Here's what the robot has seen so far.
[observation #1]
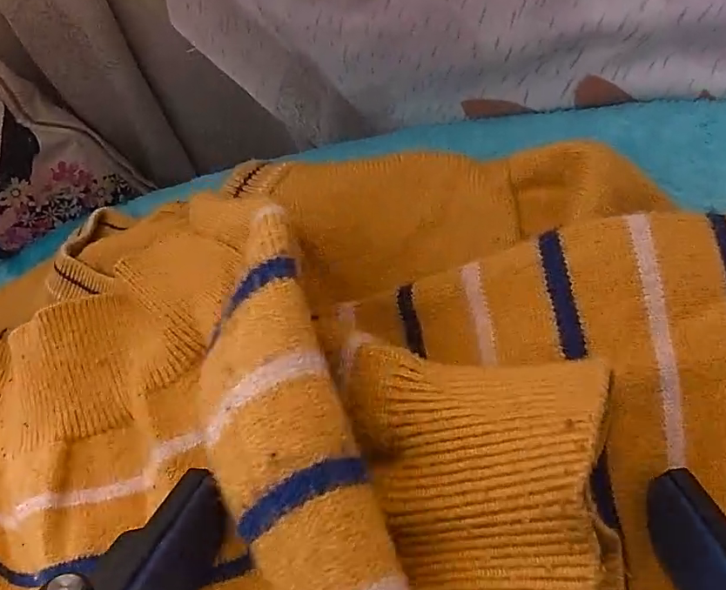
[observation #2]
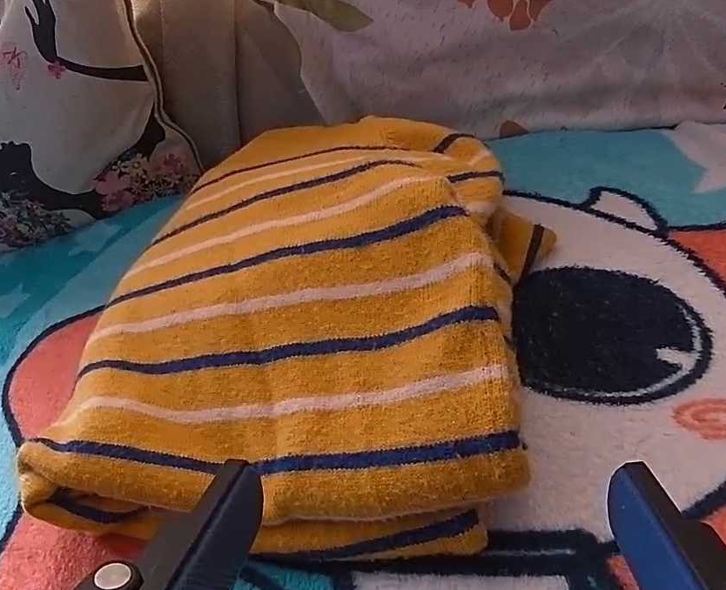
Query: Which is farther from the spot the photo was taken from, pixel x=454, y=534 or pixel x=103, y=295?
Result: pixel x=103, y=295
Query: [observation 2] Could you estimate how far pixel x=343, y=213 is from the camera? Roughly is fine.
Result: 210 millimetres
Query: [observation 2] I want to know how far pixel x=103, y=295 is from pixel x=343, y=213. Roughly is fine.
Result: 239 millimetres
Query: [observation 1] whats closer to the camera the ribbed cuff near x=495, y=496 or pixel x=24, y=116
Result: the ribbed cuff near x=495, y=496
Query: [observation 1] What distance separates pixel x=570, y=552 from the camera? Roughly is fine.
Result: 73 millimetres
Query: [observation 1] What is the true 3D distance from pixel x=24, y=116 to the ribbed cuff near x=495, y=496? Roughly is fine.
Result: 313 millimetres
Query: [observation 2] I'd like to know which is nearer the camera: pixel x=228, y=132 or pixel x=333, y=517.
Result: pixel x=333, y=517
